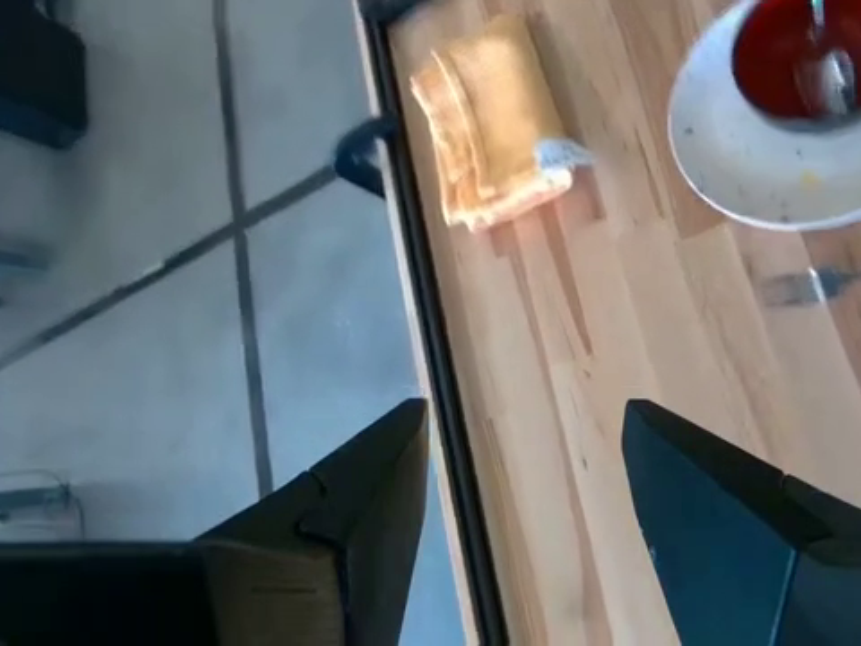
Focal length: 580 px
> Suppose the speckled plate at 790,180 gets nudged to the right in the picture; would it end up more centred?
no
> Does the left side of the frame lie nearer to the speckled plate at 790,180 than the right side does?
no
